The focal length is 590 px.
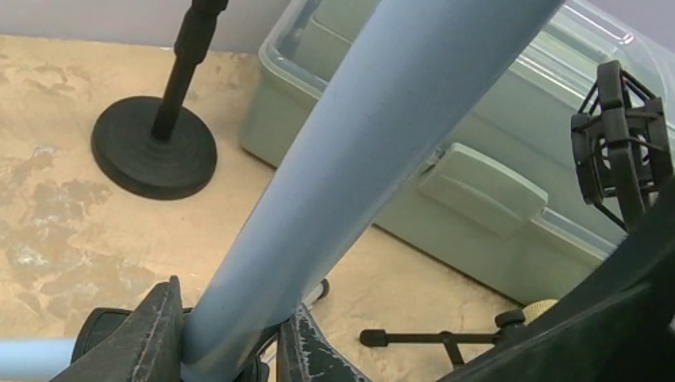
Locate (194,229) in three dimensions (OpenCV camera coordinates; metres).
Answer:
(-0.119, 0.032, 0.470)

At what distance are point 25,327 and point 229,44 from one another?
382 mm

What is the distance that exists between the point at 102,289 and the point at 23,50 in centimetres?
25.2

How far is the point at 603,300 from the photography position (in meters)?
0.199

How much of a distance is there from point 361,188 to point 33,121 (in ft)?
1.494

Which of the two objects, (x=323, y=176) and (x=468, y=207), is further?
(x=468, y=207)

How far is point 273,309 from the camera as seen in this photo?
0.357 ft

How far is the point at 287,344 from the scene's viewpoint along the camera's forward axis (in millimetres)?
101

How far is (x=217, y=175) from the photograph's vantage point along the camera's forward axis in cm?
51.9

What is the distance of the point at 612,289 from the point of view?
0.657 ft

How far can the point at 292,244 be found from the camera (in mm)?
97

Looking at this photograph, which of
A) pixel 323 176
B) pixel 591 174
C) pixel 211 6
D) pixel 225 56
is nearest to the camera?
pixel 323 176

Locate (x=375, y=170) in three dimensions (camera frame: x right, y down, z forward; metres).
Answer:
(0.005, -0.003, 0.086)

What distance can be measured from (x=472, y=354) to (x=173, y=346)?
0.461 metres

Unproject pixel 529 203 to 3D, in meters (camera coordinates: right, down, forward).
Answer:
(0.150, 0.011, 0.484)

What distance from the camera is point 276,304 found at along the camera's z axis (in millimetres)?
108

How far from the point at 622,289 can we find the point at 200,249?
1.086 feet

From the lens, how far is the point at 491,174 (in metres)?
0.472

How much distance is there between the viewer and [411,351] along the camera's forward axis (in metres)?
0.499

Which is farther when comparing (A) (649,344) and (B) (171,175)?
(B) (171,175)

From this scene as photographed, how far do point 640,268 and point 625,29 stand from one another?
44.7cm

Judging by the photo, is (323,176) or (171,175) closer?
(323,176)

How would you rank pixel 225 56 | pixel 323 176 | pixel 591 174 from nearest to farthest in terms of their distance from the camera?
pixel 323 176 < pixel 591 174 < pixel 225 56
